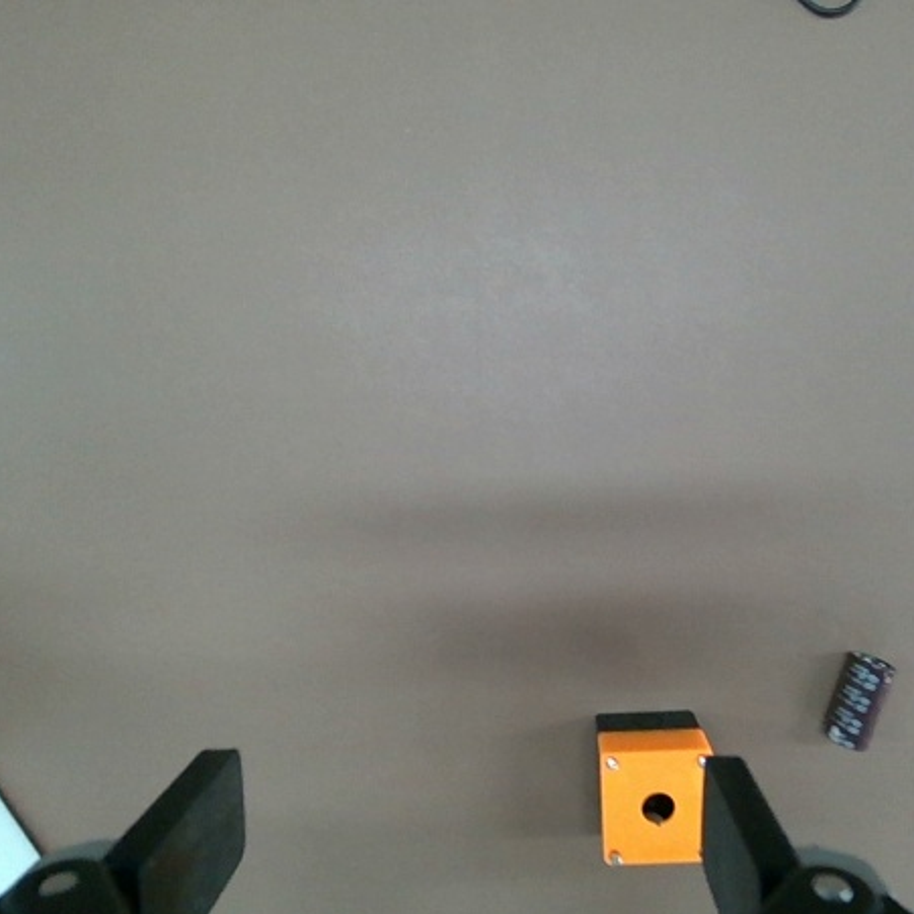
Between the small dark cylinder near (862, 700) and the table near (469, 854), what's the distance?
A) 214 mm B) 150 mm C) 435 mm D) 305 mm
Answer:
D
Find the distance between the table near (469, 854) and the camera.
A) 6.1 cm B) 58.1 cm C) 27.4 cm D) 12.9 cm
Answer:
B
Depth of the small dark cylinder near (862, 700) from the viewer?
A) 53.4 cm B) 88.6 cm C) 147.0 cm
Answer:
A
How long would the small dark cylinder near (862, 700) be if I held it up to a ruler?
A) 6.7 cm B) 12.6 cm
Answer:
A
